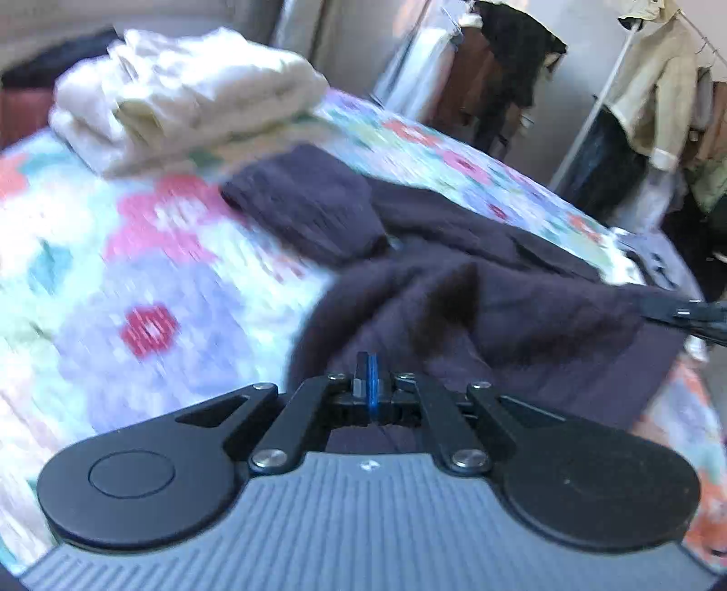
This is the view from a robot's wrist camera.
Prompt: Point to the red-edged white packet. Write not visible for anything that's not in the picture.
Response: not visible

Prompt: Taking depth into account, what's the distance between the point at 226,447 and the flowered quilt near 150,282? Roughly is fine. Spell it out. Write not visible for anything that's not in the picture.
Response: One hundred ninety-three millimetres.

